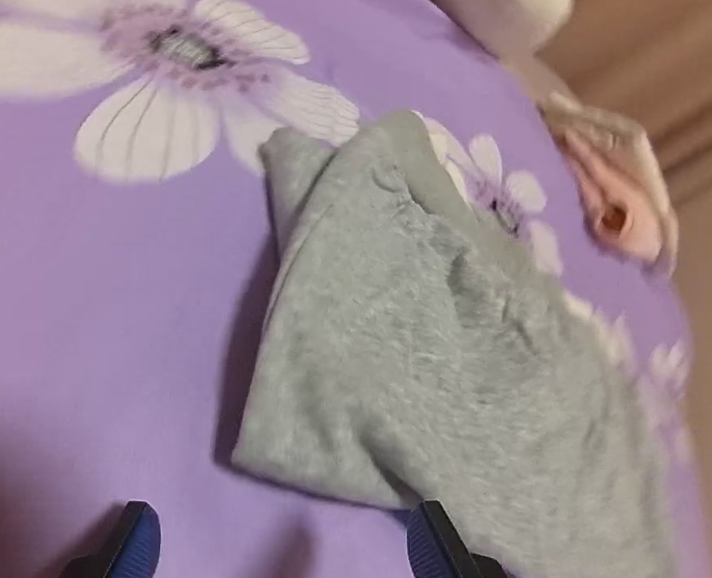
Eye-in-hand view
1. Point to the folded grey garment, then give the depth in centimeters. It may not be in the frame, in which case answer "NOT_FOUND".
(x=441, y=378), 21.2cm
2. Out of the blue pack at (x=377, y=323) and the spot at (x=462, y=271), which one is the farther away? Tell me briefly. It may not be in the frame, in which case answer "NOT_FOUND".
NOT_FOUND
